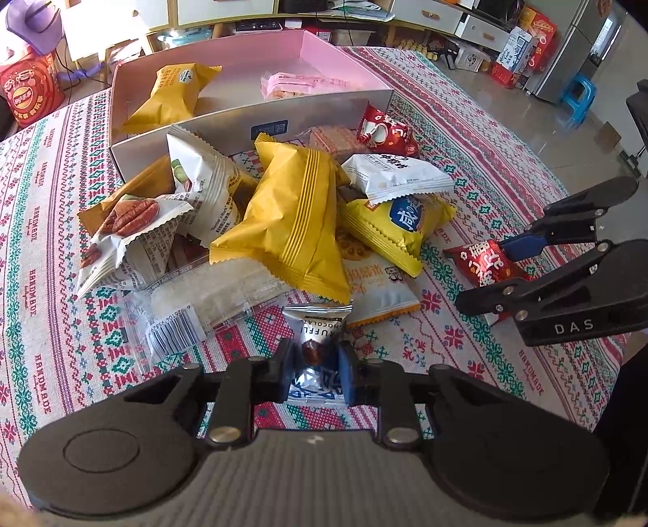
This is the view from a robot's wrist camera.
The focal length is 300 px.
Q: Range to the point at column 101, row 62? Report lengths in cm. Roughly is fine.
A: The camera is 67 centimetres from the point at column 101, row 62.
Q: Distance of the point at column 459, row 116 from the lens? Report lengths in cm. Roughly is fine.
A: 33 centimetres.
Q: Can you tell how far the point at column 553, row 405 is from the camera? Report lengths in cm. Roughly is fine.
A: It's about 16 centimetres away.
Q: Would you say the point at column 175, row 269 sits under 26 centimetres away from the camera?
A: Yes.
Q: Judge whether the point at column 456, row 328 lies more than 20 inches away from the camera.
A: No.
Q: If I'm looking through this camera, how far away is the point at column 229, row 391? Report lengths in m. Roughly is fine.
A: Close to 0.08 metres.
